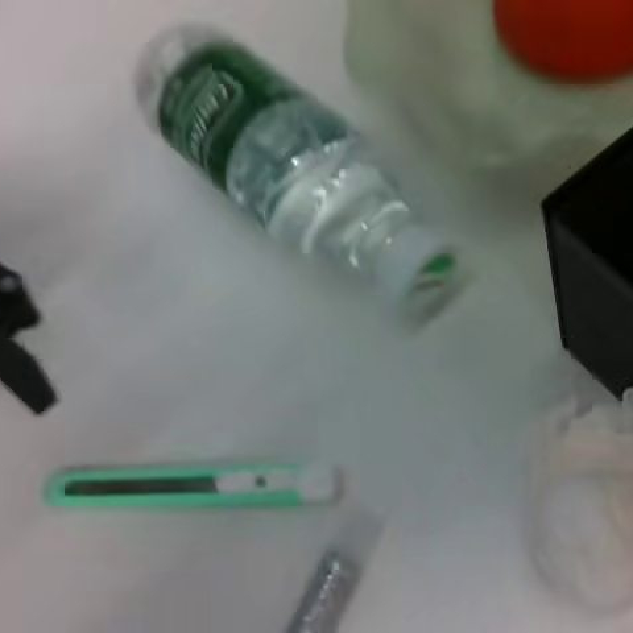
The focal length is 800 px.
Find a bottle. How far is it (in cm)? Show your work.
Pixel: (290, 185)
Endpoints: (257, 221), (345, 120)
Span in pixels = sqrt((345 - 257)**2 + (221 - 120)**2) = 134 px
Actual span ~ 5.8 cm
Distance = focal length * actual span / span in pixels = 800 * 5.8 / 134 = 34.6 cm
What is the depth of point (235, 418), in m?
0.339
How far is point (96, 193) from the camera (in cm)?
41.6
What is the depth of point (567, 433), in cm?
30.6
